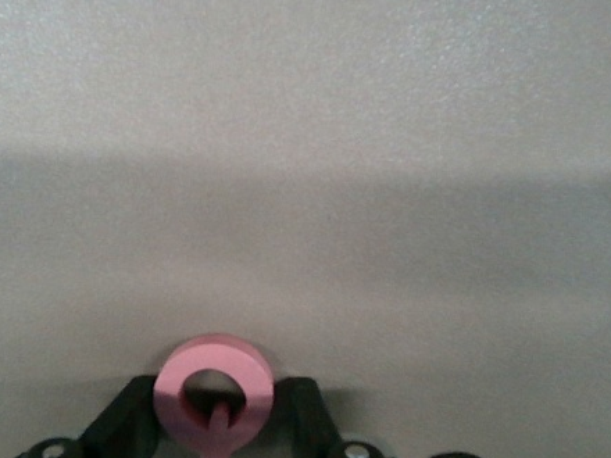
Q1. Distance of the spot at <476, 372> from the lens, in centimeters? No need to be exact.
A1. Depth: 16cm.

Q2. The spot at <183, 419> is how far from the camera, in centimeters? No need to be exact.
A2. Its depth is about 14cm.

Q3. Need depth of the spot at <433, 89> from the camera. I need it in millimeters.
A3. It's about 141mm away.

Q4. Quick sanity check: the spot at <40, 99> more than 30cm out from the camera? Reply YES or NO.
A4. NO

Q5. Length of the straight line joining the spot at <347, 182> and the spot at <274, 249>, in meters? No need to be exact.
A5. It comes to 0.03m.

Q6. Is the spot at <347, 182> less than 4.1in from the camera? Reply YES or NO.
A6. NO

